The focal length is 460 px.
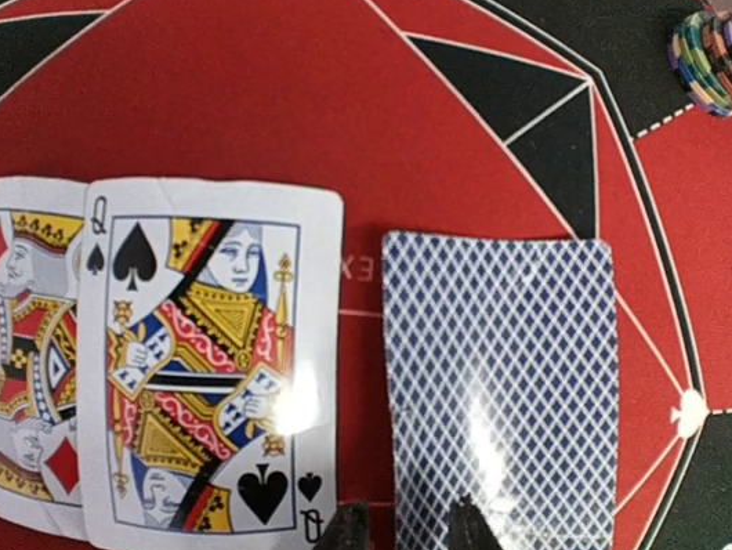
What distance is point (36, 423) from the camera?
87 mm

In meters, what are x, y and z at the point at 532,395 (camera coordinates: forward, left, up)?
(0.102, -0.039, -0.029)

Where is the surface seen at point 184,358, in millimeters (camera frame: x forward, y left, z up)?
(91, 38, -17)

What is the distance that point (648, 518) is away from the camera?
108 millimetres

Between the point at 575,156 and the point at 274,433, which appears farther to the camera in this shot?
the point at 575,156

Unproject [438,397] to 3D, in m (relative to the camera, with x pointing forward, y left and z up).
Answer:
(0.100, -0.016, -0.027)

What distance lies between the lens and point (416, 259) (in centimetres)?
10.5

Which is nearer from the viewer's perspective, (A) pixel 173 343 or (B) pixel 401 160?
(A) pixel 173 343

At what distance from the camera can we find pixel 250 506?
0.09 metres

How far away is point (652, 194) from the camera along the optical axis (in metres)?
0.12

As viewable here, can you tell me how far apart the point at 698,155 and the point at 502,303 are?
0.311 ft

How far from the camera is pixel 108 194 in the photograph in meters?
0.09

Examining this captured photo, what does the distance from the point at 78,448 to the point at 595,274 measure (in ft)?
0.43

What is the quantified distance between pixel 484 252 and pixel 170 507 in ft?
0.30

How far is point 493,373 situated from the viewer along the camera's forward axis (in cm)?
10.3

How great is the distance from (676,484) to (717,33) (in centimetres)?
14.9

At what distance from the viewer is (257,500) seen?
92 millimetres

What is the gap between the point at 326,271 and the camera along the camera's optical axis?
102 millimetres

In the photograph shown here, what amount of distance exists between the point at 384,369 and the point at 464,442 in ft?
0.08

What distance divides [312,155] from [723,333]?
137 millimetres

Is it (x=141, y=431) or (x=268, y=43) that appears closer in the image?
(x=141, y=431)
